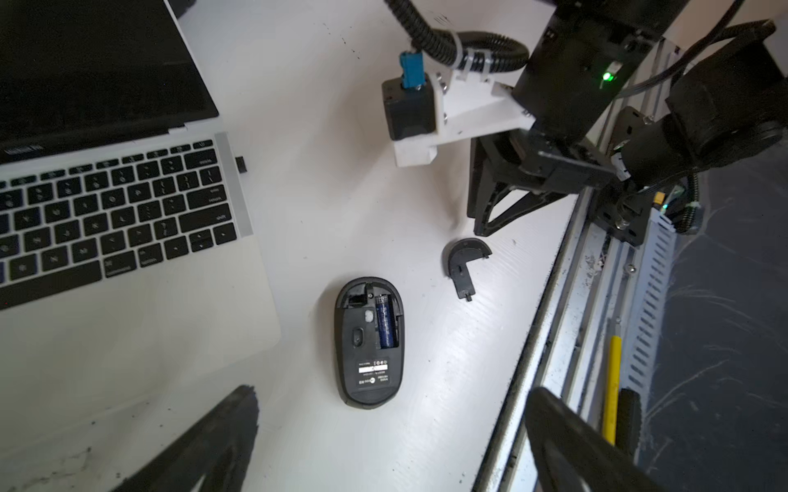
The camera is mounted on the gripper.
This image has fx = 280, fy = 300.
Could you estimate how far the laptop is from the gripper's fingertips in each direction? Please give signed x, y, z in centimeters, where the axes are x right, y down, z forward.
(-20.4, -0.8, 12.4)

